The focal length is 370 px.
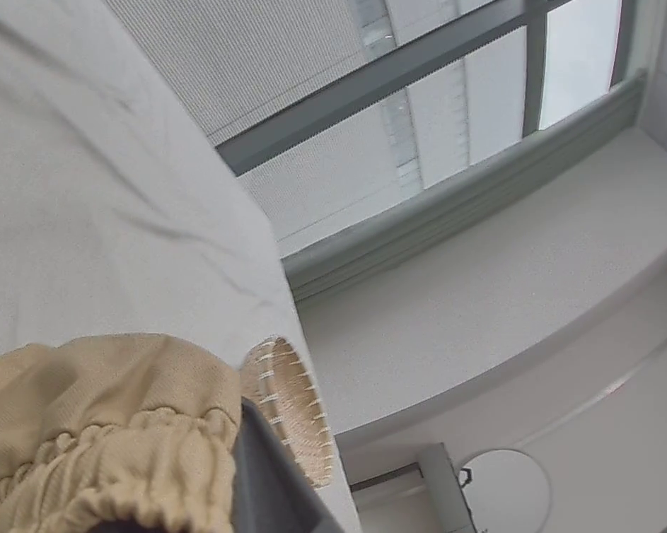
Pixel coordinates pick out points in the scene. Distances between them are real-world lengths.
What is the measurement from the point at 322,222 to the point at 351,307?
1.848ft

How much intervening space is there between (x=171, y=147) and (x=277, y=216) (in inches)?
38.26

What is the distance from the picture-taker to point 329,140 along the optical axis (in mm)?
1493

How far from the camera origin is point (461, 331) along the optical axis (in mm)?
2019

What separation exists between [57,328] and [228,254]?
581 mm

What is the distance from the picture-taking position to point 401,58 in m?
1.389

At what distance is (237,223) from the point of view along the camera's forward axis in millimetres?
1062

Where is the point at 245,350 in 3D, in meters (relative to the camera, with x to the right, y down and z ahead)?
(-0.162, 0.167, 0.700)

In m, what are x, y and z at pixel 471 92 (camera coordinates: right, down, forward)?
(0.678, -0.762, 1.615)

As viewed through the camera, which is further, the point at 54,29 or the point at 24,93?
the point at 54,29

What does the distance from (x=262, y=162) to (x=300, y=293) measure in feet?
2.826

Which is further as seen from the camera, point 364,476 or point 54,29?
point 364,476

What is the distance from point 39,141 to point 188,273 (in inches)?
12.93

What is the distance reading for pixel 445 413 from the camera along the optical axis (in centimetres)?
241.4

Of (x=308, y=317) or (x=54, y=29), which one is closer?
(x=54, y=29)

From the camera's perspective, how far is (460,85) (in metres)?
1.555

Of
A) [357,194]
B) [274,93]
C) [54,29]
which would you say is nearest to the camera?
[54,29]

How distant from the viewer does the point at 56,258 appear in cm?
27.9

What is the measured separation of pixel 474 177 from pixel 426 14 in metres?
0.863

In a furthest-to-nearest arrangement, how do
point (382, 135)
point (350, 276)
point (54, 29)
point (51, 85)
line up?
point (350, 276)
point (382, 135)
point (54, 29)
point (51, 85)

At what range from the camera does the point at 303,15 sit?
1.131 meters

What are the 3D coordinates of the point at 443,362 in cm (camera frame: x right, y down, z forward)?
(58.1, 50.0, 197.8)

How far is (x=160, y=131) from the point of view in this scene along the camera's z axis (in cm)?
72.9
